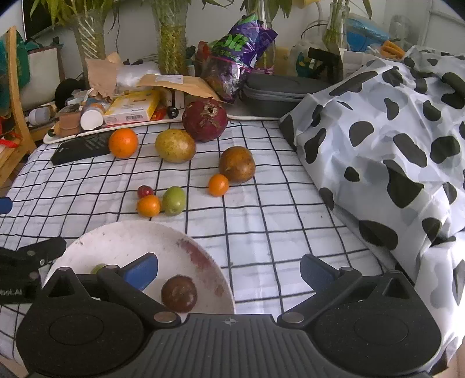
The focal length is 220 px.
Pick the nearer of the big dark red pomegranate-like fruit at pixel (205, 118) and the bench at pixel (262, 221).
The bench.

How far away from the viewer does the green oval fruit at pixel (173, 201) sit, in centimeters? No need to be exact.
Around 25 cm.

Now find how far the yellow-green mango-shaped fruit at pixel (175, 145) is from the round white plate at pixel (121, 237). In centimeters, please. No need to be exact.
Around 15 cm.

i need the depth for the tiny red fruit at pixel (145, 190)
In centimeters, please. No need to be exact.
Around 27 cm.

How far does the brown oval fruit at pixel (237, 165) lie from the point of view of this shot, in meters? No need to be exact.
Around 0.27 m.

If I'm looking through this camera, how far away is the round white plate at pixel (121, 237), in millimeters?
Around 215 mm.

